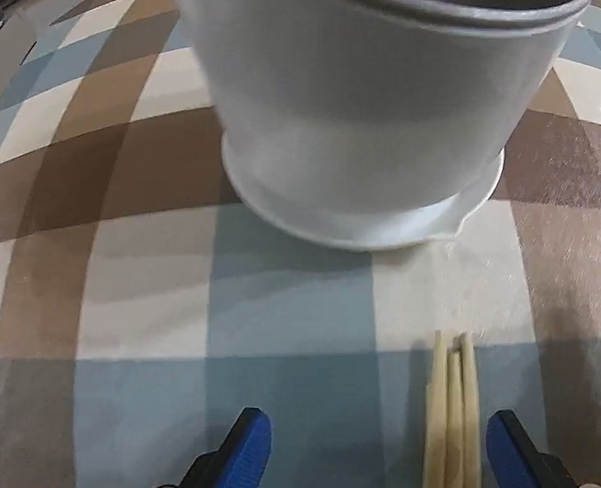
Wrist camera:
Q1. how far away is the spot at pixel x=151, y=161 from the camera in this shot
Answer in centimetres.
A1. 18.4

Q2. how far away is the spot at pixel x=554, y=349 from the camera in this shot
Answer in centimetres.
A2. 12.5

Q3. how far away is the spot at pixel x=306, y=181 from the camera in this shot
Answer in centimetres.
A3. 11.3

Q4. how far away is the spot at pixel x=424, y=369 from the camera in this shot
Answer in centimetres.
A4. 12.8

